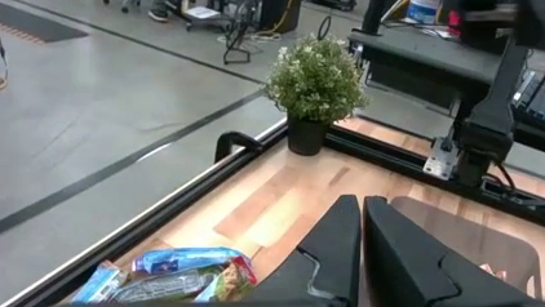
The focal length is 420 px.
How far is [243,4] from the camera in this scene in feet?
12.38

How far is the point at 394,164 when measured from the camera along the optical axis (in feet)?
2.37

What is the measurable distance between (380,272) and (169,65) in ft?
10.77

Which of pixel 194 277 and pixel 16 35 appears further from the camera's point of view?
pixel 16 35

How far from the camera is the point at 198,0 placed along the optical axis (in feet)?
13.50

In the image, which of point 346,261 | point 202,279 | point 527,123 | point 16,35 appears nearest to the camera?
point 346,261

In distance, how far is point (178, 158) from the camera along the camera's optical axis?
219.2 cm

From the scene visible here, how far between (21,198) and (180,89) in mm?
1252

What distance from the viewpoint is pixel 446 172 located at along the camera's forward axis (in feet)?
2.34

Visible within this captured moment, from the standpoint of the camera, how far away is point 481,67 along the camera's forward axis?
1077 millimetres

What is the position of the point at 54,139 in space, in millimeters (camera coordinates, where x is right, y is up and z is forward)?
(-1089, 71, 2250)

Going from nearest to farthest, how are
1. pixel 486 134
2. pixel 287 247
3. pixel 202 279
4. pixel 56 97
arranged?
pixel 202 279 → pixel 287 247 → pixel 486 134 → pixel 56 97

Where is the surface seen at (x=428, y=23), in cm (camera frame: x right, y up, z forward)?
(54.4, 45.4, 139.7)

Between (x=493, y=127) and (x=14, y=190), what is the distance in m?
1.93

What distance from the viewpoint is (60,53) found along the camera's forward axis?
125.28 inches

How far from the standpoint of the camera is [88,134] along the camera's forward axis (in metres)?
2.32

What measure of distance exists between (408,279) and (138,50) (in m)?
3.58

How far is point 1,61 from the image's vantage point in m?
2.96

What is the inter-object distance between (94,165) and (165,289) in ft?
5.87

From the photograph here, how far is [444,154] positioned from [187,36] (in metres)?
3.36

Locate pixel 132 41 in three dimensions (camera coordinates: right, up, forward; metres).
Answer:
(-1.126, 0.912, 3.530)

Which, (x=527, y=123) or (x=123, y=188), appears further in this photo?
(x=123, y=188)

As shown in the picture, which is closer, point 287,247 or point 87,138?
point 287,247
